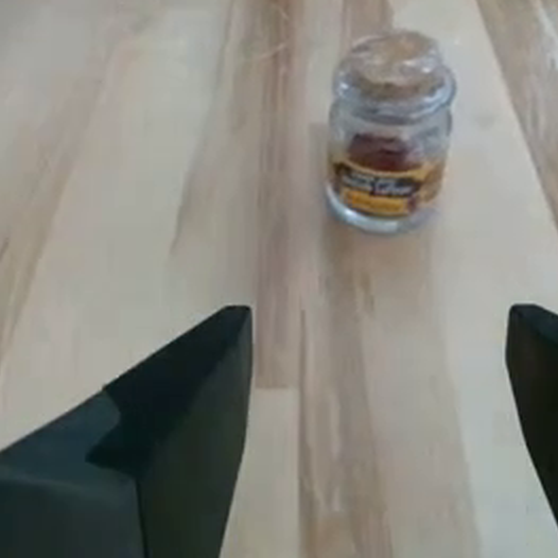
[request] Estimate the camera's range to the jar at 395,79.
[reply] About 20.9cm.
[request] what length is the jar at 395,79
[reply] About 6.7cm.
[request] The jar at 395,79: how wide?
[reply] About 4.0cm.
